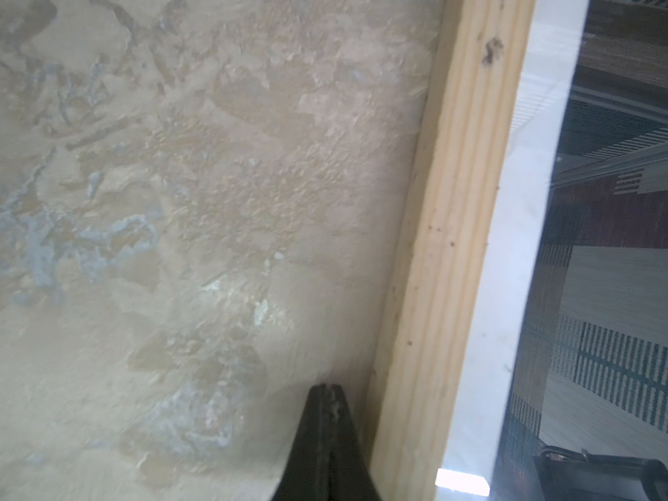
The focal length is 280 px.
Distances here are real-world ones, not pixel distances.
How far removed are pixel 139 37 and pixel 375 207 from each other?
0.309 ft

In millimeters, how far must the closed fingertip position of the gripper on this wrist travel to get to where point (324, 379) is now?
10

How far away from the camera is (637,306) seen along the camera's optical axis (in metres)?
0.092

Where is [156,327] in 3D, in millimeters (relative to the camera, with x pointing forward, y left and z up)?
(92, 59, -24)

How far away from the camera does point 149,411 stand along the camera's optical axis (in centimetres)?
9.3

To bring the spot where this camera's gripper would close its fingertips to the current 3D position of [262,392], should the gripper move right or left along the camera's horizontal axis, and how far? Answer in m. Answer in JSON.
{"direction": "left", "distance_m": 0.020}

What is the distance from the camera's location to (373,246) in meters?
0.091

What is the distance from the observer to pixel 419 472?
8.5cm

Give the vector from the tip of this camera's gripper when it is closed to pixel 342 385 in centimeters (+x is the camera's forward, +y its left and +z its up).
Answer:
(-0.3, -0.6, 0.7)

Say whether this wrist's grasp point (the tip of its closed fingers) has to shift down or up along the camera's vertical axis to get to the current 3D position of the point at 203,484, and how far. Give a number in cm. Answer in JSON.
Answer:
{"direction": "down", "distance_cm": 2.4}

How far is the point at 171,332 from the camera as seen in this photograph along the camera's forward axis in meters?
0.092

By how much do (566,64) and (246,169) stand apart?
0.361 feet

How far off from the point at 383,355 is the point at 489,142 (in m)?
0.068

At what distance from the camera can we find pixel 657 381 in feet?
0.302

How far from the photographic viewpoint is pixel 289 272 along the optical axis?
0.300 ft

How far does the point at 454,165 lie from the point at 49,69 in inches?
5.29

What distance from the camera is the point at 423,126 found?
8.9cm

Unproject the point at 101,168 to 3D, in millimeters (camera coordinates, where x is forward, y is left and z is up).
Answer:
(90, 77, 26)

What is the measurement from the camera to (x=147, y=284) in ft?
0.300

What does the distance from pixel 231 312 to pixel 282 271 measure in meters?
0.021

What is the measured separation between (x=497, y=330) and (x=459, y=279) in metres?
0.027

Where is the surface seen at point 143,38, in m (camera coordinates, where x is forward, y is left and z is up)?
(0.089, 0.063, 0.066)
